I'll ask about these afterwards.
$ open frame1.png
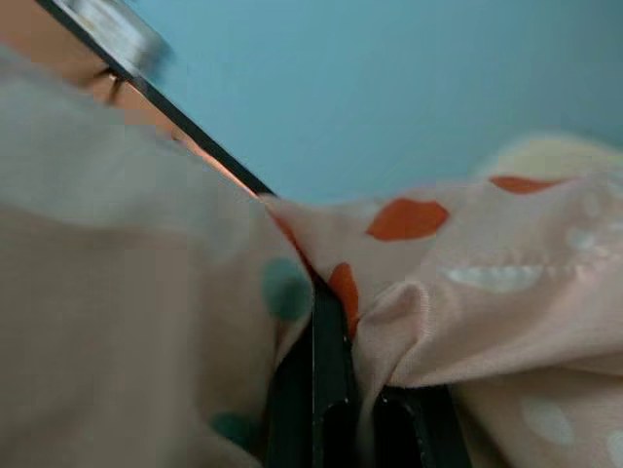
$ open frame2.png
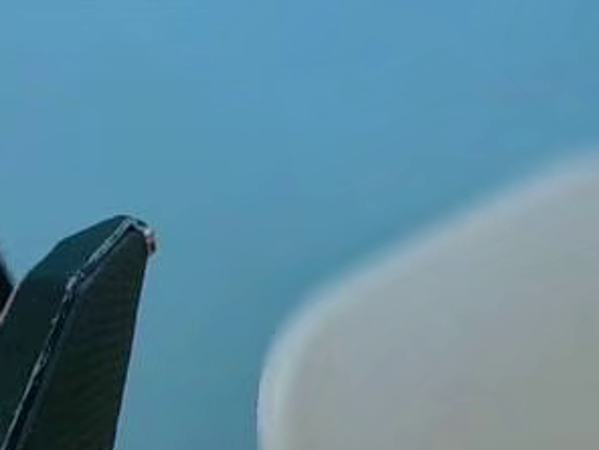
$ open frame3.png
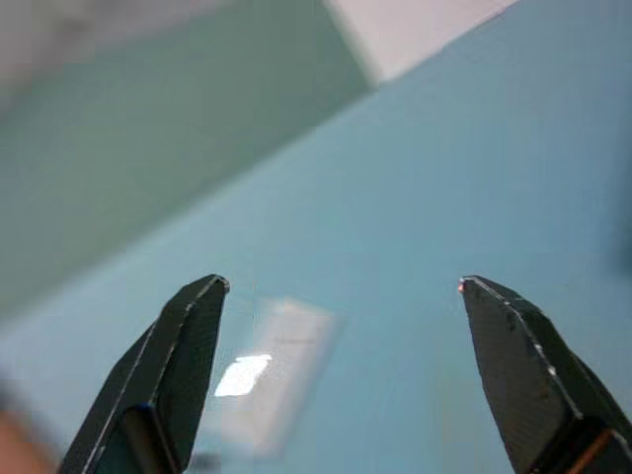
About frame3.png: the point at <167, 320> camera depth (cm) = 8.3
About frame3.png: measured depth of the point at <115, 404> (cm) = 6.6
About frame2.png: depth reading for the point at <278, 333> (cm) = 36.4
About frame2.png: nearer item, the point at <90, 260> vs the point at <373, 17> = point at <90, 260>
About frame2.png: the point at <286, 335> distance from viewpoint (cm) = 35.6
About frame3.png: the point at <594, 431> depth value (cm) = 6.5
